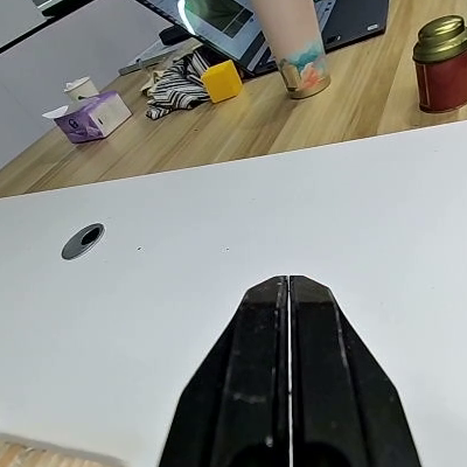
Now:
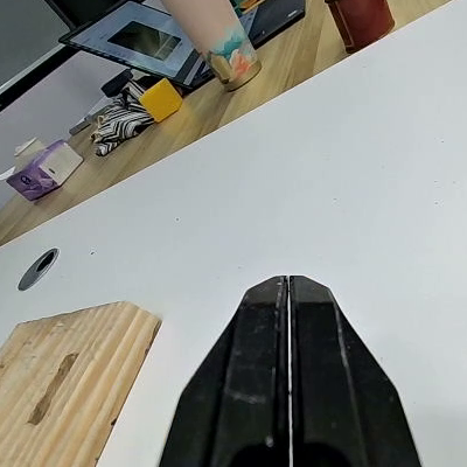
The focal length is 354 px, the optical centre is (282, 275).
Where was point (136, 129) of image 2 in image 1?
[191, 103]
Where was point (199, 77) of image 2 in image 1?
[263, 65]
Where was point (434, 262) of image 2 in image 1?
[449, 405]
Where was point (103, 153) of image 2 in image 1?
[153, 117]
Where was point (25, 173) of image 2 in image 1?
[73, 117]
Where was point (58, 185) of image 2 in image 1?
[104, 136]
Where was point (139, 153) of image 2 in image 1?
[192, 133]
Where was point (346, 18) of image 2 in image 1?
[427, 80]
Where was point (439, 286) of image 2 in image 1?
[447, 431]
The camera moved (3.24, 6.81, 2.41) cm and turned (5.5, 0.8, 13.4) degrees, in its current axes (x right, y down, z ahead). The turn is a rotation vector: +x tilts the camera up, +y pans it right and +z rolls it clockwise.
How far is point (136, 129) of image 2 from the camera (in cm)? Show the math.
Same point in image 1: (191, 103)
Lens distortion: small
With the camera's turn undone = (191, 103) rotated by (-5.5, -0.8, -13.4) degrees = (157, 167)
Disparity in y = 167 − 129 = 38 px
Pixels from centre = 167 − 275 = -108 px
Depth = (focal length × move down − pixels from centre × move ahead) / disparity = (354 × 6.81 − (-108) × 2.41) / 38 = (2410.74 − (-260.28)) / 38 = 2671.02 / 38 = 70.3 cm
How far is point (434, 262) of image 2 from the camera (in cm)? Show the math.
Same point in image 1: (449, 405)
Lens distortion: small
With the camera's turn undone = (449, 405) rotated by (-5.5, -0.8, -13.4) degrees = (479, 400)
Disparity in y = 400 − 262 = 138 px
Pixels from centre = 400 − 275 = 125 px
Depth = (focal length × move down − pixels from centre × move ahead) / disparity = (354 × 6.81 − 125 × 2.41) / 138 = (2410.74 − 301.25) / 138 = 2109.49 / 138 = 15.3 cm
